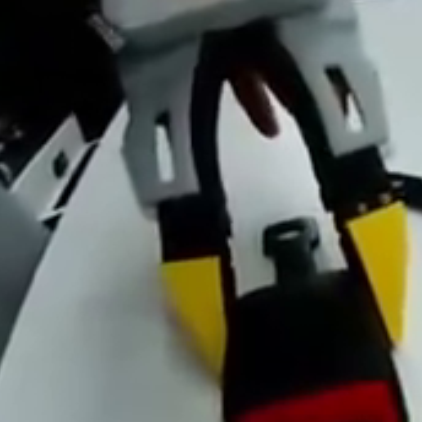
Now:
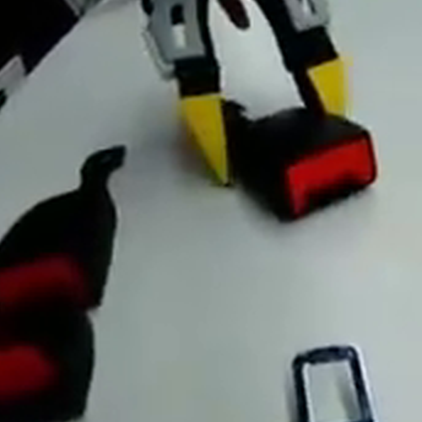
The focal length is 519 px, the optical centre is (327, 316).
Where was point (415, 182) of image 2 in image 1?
out of view
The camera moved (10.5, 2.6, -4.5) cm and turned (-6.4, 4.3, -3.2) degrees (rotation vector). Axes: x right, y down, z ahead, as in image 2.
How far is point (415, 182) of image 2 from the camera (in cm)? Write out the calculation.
Same point in image 1: out of view, so can't triangulate
Depth ~ 24.2 cm
